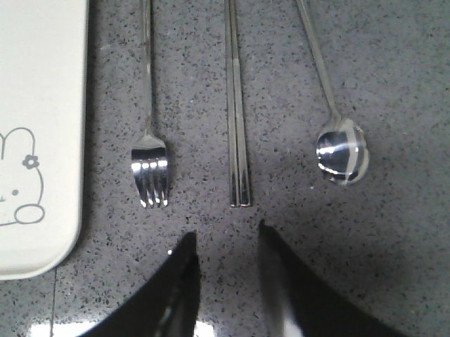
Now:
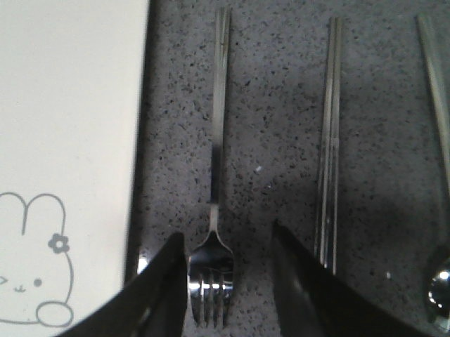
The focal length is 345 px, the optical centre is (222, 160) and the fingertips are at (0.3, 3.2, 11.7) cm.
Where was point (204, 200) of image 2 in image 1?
[143, 117]
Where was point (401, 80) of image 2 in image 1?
[281, 16]
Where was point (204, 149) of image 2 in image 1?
[140, 82]
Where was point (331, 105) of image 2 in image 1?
[230, 38]
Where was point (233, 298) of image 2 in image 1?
[171, 183]
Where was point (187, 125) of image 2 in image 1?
[125, 67]
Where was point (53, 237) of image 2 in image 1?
[26, 158]
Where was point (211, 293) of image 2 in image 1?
[150, 174]
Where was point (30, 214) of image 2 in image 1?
[7, 144]
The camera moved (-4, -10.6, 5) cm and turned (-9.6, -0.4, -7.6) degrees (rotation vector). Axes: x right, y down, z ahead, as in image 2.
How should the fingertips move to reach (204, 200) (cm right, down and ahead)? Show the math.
Same point in image 1: (143, 117)
Lens distortion: small
With the camera's turn undone = (143, 117) rotated by (9.6, 0.4, 7.6) degrees = (153, 46)
Disparity in y = 46 − 200 = -154 px
Pixels from centre = 46 − 160 = -114 px
Depth = (focal length × move down − pixels from centre × move ahead) ÷ disparity = (345 × (-10.6) − (-114) × 5) ÷ (-154) = (-3657 − (-570)) ÷ (-154) = -3087 ÷ (-154) = 20.0 cm
Right of the camera = (x − centre x) × depth ÷ focal length = (204 − 222) × 20.0 ÷ 345 = -1.0 cm
Down from the camera = (y − centre y) × depth ÷ focal length = (200 − 160) × 20.0 ÷ 345 = 2.3 cm
From the fingertips = (right, down, depth) − fingertips = (-1.0, 2.3, 20.0) − (0.3, 3.2, 11.7) = (-1.3, -0.9, 8.3) cm
Between the fingers? no
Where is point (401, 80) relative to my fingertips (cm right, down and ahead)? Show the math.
Same point in image 1: (281, 16)
Lens distortion: small
With the camera's turn undone = (281, 16) rotated by (9.6, 0.4, 7.6) degrees = (313, -47)
Disparity in y = -47 − 80 = -127 px
Pixels from centre = -47 − 160 = -207 px
Depth = (focal length × move down − pixels from centre × move ahead) ÷ disparity = (345 × (-10.6) − (-207) × 5) ÷ (-127) = (-3657 − (-1035)) ÷ (-127) = -2622 ÷ (-127) = 20.6 cm
Right of the camera = (x − centre x) × depth ÷ focal length = (401 − 222) × 20.6 ÷ 345 = 10.7 cm
Down from the camera = (y − centre y) × depth ÷ focal length = (80 − 160) × 20.6 ÷ 345 = -4.8 cm
From the fingertips = (right, down, depth) − fingertips = (10.7, -4.8, 20.6) − (0.3, 3.2, 11.7) = (10.4, -8.0, 8.9) cm
Between the fingers? no
